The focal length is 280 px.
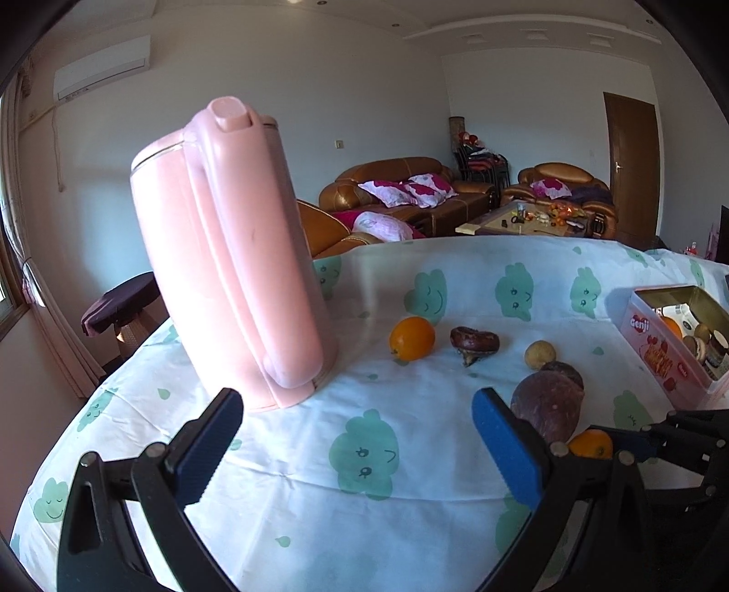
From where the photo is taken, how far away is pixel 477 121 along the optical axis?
338.9cm

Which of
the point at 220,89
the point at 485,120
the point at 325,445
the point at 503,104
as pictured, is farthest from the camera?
the point at 485,120

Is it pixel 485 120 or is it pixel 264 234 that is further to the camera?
pixel 485 120

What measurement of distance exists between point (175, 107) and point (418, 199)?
7.376 ft

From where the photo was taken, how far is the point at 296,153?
7.231ft

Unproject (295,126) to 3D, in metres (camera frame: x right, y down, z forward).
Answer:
(-0.553, -1.683, 2.089)

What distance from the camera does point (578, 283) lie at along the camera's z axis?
235mm

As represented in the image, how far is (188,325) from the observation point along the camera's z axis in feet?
0.574

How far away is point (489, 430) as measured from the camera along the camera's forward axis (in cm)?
8.9

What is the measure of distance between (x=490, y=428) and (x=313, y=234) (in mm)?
1058

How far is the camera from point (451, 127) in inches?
145.18

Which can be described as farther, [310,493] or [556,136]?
[556,136]

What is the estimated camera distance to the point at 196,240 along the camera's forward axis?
0.143 m

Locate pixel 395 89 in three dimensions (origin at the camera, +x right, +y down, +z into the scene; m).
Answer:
(0.506, -2.848, 2.714)

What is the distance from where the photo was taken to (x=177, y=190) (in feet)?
0.417

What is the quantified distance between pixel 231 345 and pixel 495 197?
12.515ft

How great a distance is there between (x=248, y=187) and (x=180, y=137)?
0.078 meters
